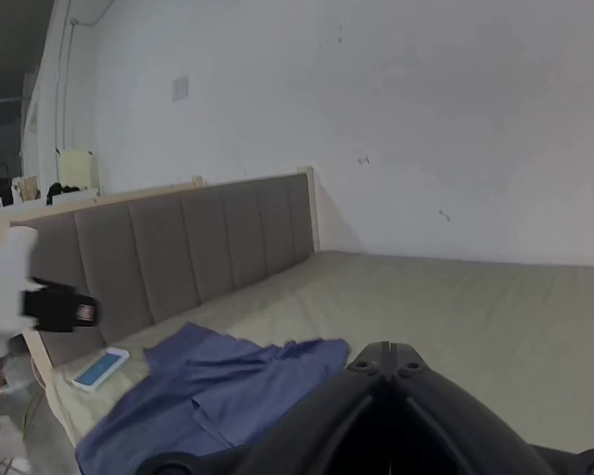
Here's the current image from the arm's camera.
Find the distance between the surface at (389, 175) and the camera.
approximately 119 cm
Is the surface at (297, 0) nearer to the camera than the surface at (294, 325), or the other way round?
the surface at (294, 325)
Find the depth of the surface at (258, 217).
approximately 116 cm
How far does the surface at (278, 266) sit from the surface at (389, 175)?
approximately 57 cm
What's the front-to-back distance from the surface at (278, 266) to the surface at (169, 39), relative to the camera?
approximately 75 cm
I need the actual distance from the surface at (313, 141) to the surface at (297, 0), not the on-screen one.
approximately 73 cm
